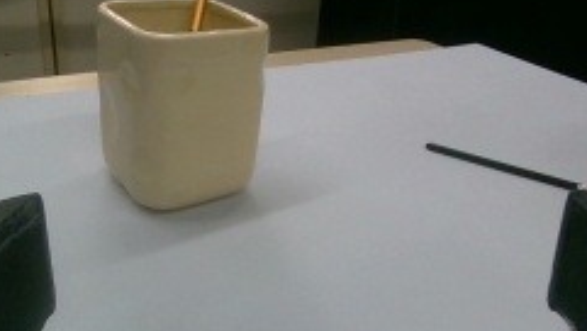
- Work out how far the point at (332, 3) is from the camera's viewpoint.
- 1536 mm
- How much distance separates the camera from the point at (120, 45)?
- 275 mm
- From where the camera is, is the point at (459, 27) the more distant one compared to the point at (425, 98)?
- yes
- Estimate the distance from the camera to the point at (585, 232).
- 82 mm
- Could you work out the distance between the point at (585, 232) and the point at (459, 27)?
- 1446 mm
